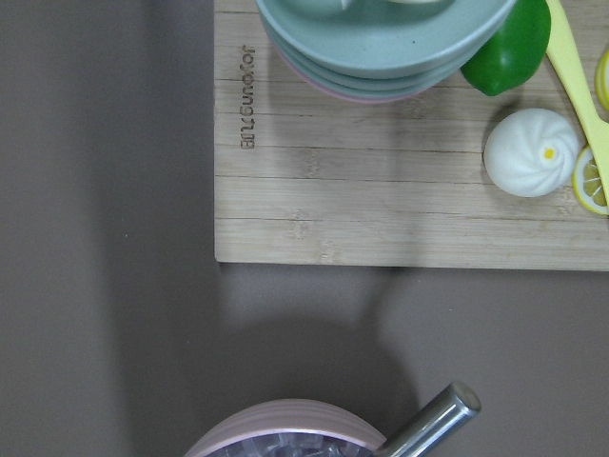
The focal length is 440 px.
Input: Need depth of the surface at <487, 154> from the camera. Give it in centimeters.
Output: 30.4 cm
Input: How far does the surface at <73, 175> lie from the point of view of this shot, in centimeters?
Output: 33.0 cm
Input: the depth at the surface at <14, 247>, in centimeters?
Output: 33.8 cm
Input: 40 cm: is the surface at <340, 214> farther than that from the camera?
Output: nope
